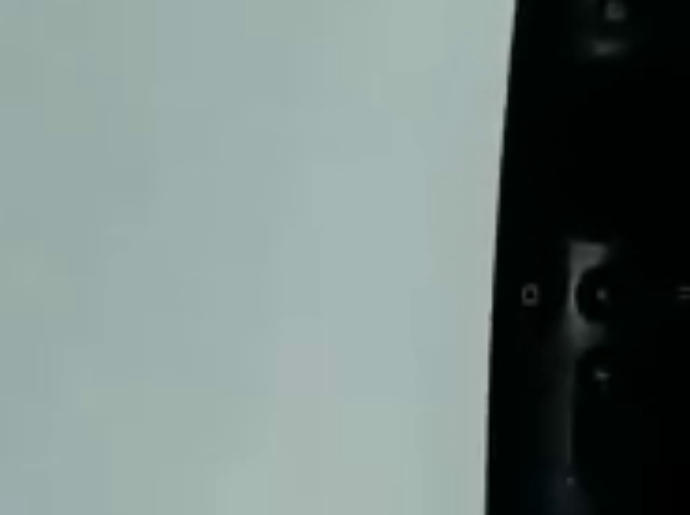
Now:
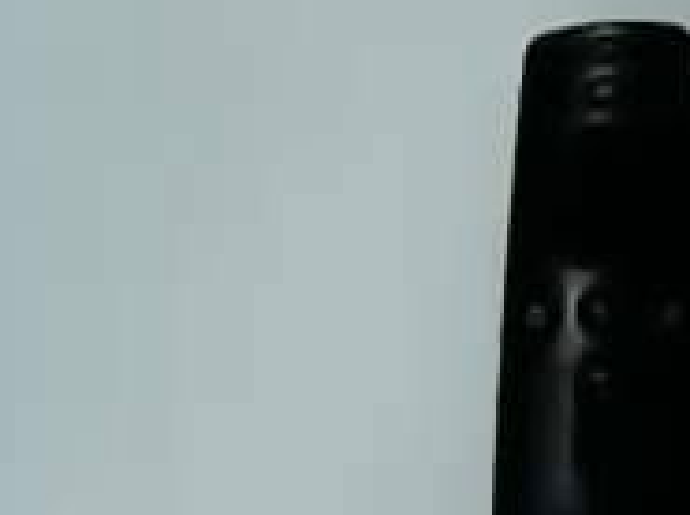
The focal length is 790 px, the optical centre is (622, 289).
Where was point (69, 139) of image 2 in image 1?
out of view
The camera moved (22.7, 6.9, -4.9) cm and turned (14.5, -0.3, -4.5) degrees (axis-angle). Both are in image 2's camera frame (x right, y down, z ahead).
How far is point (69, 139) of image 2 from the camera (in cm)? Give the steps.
In image 1: out of view, so can't triangulate
Depth ~ 17.6 cm
